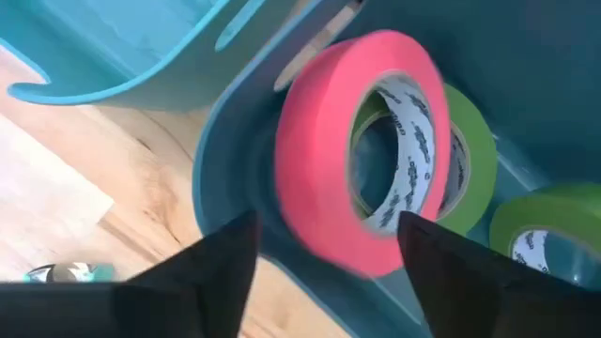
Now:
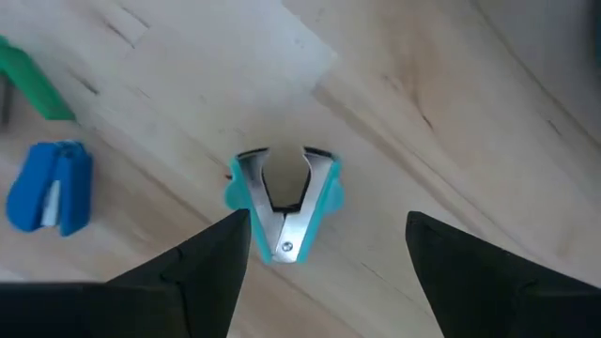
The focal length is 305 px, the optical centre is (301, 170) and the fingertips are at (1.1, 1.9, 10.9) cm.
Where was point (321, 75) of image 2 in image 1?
[104, 214]
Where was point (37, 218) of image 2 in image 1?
out of view
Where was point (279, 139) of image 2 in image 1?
[78, 256]
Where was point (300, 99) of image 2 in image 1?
[92, 231]
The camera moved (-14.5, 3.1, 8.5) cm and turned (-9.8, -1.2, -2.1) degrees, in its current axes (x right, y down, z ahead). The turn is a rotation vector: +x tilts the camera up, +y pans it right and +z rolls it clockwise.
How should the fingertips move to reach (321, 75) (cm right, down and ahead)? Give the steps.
Same point in image 1: (104, 214)
Lens distortion: small
Corrected for the turn = (104, 214) rotated by (9.8, 1.2, 2.1) degrees = (114, 154)
Parallax in x = 114 − 321 = -207 px
Pixels from centre = 114 − 301 = -187 px
Depth = (focal length × move right − pixels from centre × move ahead) / parallax = (305 × (-14.5) − (-187) × 8.5) / (-207) = (-4422.5 − (-1589.5)) / (-207) = -2833 / (-207) = 13.7 cm
Right of the camera = (x − centre x) × depth / focal length = (321 − 301) × 13.7 / 305 = 0.9 cm
Down from the camera = (y − centre y) × depth / focal length = (75 − 170) × 13.7 / 305 = -4.3 cm
From the fingertips = (right, down, depth) − fingertips = (0.9, -4.3, 13.7) − (1.1, 1.9, 10.9) = (-0.2, -6.2, 2.8) cm
If I closed now, would that point be between the fingertips? no
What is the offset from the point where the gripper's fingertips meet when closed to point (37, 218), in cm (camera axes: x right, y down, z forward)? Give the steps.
Same point in image 1: out of view, so can't triangulate
Depth ≈ 12.5 cm
Right of the camera ≈ -11.0 cm
Down from the camera ≈ 2.0 cm
From the fingertips = (right, down, depth) − fingertips = (-11.0, 2.0, 12.5) − (1.1, 1.9, 10.9) = (-12.1, 0.1, 1.6) cm
If I closed now, would that point be between the fingertips? no
